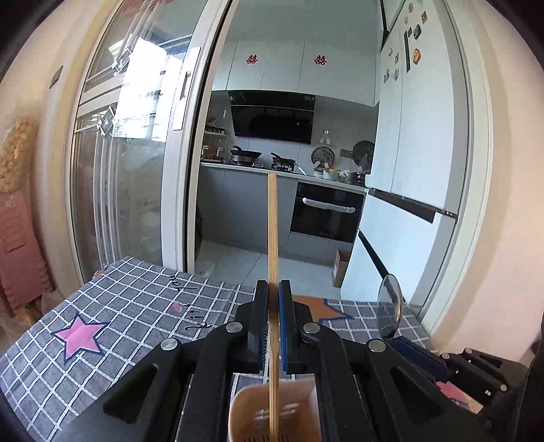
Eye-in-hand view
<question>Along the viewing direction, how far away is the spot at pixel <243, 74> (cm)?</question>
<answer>168.0 centimeters</answer>
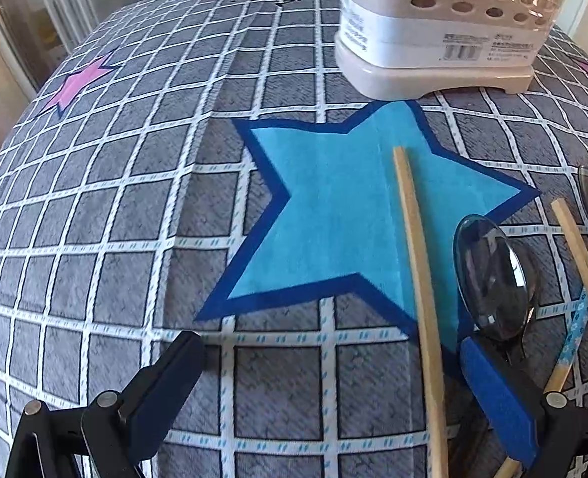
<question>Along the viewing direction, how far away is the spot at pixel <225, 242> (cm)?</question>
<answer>13.6 centimeters</answer>
